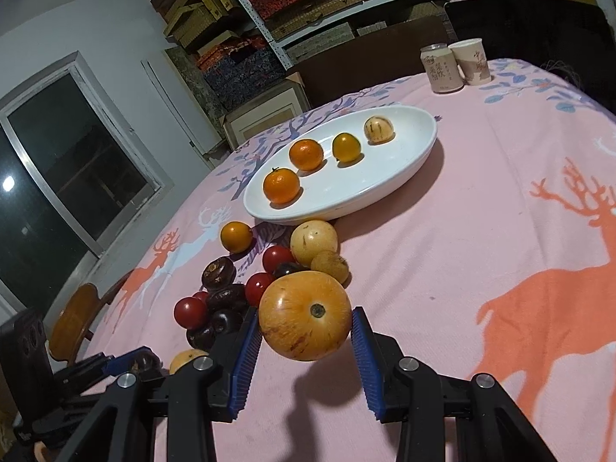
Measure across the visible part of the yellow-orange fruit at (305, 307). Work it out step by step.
Real span ≈ 4.4 cm
Edges: (305, 270), (305, 361)
Span in pixels = 361 - 270 = 91 px
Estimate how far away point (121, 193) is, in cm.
124.3
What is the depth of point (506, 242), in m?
0.146
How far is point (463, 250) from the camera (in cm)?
16.4
